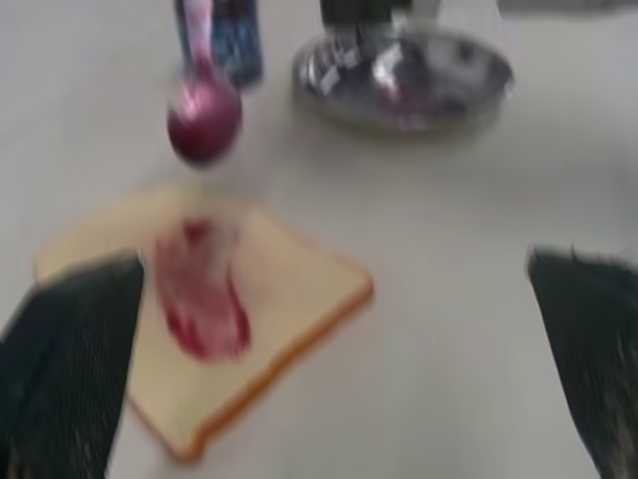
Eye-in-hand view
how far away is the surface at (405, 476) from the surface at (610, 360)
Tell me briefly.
Looks like 12.7 cm.
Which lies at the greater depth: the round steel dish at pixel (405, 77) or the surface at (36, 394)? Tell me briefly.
I'd go with the round steel dish at pixel (405, 77).
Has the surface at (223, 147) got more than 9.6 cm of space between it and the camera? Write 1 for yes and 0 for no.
1
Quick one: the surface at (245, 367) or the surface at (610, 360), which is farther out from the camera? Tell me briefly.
It would be the surface at (245, 367).
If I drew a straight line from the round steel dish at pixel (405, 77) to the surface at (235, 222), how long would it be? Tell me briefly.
Looks like 18.4 cm.
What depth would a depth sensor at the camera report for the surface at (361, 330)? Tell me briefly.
Roughly 23.6 cm from the viewpoint.
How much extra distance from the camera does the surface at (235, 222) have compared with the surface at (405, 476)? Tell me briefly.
By about 7.9 cm.
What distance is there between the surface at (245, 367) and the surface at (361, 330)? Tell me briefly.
My estimate is 5.4 cm.
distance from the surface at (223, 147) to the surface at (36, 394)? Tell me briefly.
About 17.0 cm, straight-line.
